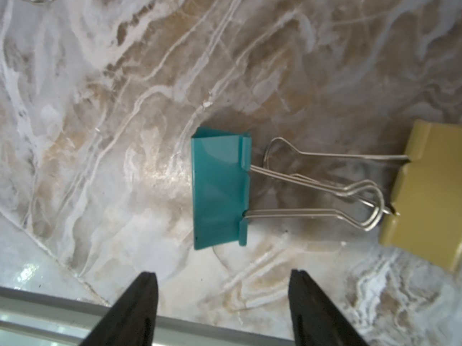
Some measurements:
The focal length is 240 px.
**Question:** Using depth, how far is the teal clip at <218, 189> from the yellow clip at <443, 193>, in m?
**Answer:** Roughly 0.086 m.

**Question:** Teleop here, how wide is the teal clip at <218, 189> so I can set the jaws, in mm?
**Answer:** Roughly 25 mm.

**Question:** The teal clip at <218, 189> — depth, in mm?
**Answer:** Roughly 106 mm.

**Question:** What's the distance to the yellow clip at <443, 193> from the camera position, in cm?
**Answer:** Roughly 8.9 cm.

